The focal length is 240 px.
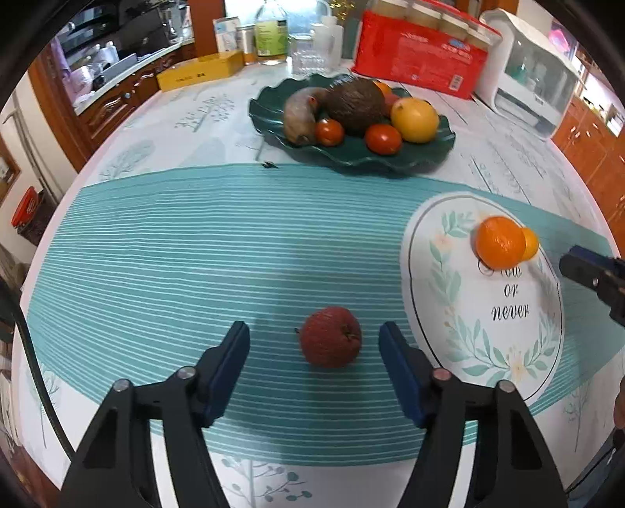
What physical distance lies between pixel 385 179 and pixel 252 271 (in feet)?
0.46

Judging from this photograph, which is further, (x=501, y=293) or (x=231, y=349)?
(x=501, y=293)

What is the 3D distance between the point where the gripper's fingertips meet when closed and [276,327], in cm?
2.2

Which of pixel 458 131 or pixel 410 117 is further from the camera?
pixel 458 131

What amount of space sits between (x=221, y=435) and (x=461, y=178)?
0.31 m

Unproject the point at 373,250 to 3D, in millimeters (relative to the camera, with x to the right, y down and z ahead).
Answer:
(44, -10, 166)

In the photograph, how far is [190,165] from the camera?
0.21 meters

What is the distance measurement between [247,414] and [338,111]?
0.25 m

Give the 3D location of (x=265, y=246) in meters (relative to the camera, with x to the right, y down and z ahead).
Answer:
(-0.032, -0.013, 0.165)

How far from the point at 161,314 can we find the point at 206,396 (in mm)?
101

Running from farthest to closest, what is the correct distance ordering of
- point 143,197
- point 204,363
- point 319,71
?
point 319,71
point 143,197
point 204,363

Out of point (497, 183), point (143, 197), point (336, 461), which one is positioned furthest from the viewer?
point (497, 183)

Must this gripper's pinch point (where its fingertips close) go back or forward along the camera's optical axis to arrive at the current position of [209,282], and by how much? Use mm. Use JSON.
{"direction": "forward", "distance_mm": 20}

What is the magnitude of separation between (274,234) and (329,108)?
0.14 m

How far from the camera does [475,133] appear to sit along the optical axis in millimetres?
279

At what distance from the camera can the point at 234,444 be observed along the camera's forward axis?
0.10 m

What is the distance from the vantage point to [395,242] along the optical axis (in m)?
0.17

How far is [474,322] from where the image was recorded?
14.0 cm

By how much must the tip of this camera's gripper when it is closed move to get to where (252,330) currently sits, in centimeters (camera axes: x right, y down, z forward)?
(-3.5, 0.4, 0.7)

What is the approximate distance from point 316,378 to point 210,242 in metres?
0.12

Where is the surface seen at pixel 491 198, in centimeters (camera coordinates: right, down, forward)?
(19.8, -7.3, 20.3)

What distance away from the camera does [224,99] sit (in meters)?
0.30

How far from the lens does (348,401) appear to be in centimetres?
11.9

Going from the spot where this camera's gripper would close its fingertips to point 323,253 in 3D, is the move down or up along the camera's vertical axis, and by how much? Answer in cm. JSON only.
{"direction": "up", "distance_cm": 4.3}

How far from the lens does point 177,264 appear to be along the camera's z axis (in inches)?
6.17

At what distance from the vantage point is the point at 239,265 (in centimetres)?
15.7
